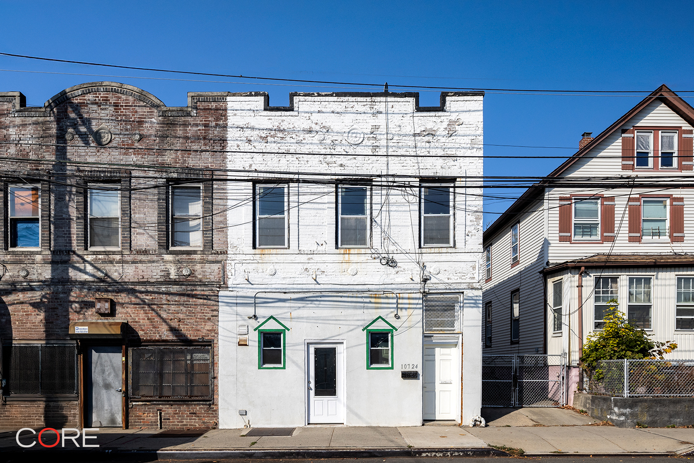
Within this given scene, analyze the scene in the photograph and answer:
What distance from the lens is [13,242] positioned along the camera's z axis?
15.0 meters

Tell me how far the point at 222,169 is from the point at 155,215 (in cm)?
206

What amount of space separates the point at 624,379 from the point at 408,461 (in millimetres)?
6617

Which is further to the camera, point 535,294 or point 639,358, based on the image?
point 535,294

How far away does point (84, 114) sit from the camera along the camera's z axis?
14.9m

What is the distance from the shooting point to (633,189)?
19.5m

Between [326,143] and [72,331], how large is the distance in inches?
304

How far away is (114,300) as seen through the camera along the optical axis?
14625 mm

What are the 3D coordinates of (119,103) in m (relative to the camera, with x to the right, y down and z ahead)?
(-5.77, -3.24, 14.95)

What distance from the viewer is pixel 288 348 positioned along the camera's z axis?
47.6 feet

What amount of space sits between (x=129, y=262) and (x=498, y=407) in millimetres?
10896

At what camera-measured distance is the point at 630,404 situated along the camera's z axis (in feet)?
46.3

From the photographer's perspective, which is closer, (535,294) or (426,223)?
(426,223)

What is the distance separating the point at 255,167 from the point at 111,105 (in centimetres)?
398

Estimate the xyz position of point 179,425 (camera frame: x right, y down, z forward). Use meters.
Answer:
(-4.09, 4.72, 14.39)

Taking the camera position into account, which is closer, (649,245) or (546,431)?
(546,431)

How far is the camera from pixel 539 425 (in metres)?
14.4

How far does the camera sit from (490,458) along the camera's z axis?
1141 centimetres

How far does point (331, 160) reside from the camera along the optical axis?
14914mm

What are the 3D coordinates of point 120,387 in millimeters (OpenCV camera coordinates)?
(-5568, 3833, 14508)

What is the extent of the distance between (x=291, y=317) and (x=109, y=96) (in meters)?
7.25
